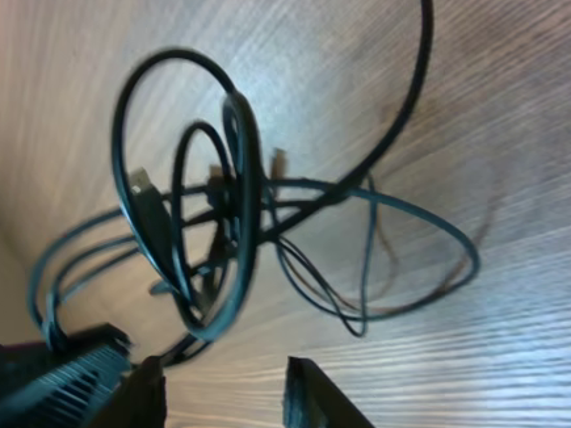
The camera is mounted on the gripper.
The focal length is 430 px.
> Camera distance of the spot at [166, 185], in centimetres? Return JSON.
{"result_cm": 40.9}
> For this image, determine the depth of the spot at [179, 49]. Report lengths in centimetres. Return JSON.
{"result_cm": 31.2}
> Please determine whether the spot at [327, 418] is closer to the camera than the spot at [223, 357]. Return JSON.
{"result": true}
